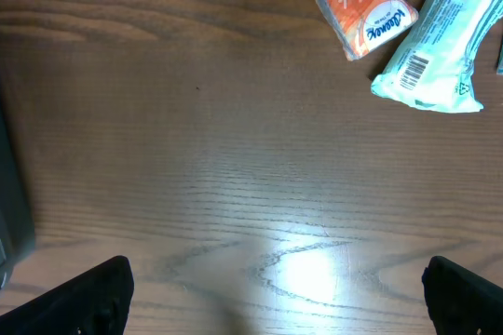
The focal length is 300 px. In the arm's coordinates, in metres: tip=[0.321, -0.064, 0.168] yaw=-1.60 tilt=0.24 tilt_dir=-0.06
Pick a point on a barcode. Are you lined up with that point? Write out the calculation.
Barcode: at (416, 63)
Where the gripper would land: (273, 163)
Offset right in the image ≈ 0.102 m
Offset up in the image ≈ 0.082 m
Image right, in the arm's axes = (cos(yaw), sin(yaw)) = (cos(-1.60), sin(-1.60)) = (-0.029, -1.000)
Image up, in the arm's axes = (-sin(yaw), cos(yaw)) = (1.000, -0.029)
Move = offset right · image right + offset up · image up = 0.102 · (-0.029, -1.000) + 0.082 · (1.000, -0.029) = (0.079, -0.104) m
Target = tip + move = (0.321, -0.064) + (0.079, -0.104) = (0.400, -0.168) m
Length of the move = √(0.079² + (-0.104)²) = 0.131 m
Lined up (within 0.02 m)? 0.131 ≥ 0.02, so no
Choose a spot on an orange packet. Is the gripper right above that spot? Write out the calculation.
Orange packet: at (367, 21)
Where the gripper would land: (273, 163)
Offset right in the image ≈ 0.064 m
Offset up in the image ≈ 0.109 m
Image right, in the arm's axes = (cos(yaw), sin(yaw)) = (cos(-1.60), sin(-1.60)) = (-0.029, -1.000)
Image up, in the arm's axes = (-sin(yaw), cos(yaw)) = (1.000, -0.029)
Move = offset right · image right + offset up · image up = 0.064 · (-0.029, -1.000) + 0.109 · (1.000, -0.029) = (0.107, -0.067) m
Target = tip + move = (0.321, -0.064) + (0.107, -0.067) = (0.428, -0.131) m
Length of the move = √(0.107² + (-0.067)²) = 0.126 m
Lined up (within 0.02 m)? 0.126 ≥ 0.02, so no
